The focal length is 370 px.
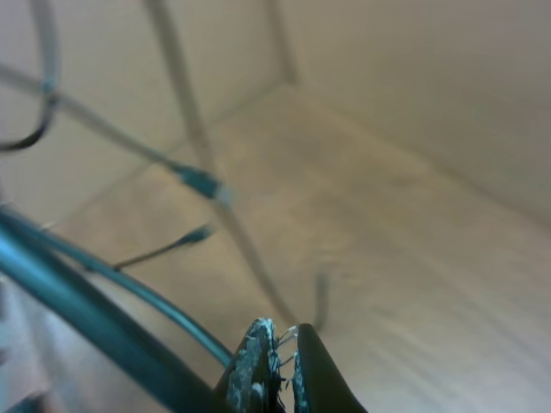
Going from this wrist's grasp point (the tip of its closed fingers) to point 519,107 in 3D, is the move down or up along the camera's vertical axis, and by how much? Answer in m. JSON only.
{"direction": "up", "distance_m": 0.159}

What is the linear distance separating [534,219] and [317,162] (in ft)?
1.265

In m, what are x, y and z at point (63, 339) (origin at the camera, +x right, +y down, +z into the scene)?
(-0.363, 0.228, 0.652)

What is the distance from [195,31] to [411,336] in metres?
0.744

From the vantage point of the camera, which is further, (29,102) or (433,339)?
(29,102)

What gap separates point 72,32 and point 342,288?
67.8 centimetres

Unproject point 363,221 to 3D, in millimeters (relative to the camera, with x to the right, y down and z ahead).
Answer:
(148, 26, 619)

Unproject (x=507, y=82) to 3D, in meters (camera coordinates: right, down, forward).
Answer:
(0.288, -0.154, 0.443)

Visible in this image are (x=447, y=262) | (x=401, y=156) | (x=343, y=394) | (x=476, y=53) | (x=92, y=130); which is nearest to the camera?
(x=343, y=394)

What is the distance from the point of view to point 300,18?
2.544ft

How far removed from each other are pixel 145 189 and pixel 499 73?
72.2cm

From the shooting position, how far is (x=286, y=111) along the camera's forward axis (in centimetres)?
90.0

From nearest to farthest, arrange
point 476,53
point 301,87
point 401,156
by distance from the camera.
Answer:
point 476,53 → point 401,156 → point 301,87

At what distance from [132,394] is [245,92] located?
0.716m

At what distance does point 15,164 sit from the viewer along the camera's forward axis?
778 millimetres

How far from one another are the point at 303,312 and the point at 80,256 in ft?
1.646

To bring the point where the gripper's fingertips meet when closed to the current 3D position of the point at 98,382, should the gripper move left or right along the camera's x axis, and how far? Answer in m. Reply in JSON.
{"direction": "left", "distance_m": 0.273}

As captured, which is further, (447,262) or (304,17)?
(304,17)

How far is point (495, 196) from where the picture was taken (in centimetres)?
57.1

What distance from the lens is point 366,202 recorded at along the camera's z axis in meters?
0.644

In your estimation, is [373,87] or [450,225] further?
[373,87]

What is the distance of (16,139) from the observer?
756mm

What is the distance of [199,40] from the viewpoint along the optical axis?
0.838 m

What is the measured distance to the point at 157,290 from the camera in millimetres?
657

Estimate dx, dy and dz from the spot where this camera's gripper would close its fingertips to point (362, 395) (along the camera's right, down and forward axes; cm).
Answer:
(10.3, 19.7, 35.5)

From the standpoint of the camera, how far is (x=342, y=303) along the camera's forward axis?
53.6cm

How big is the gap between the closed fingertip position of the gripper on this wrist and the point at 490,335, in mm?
458
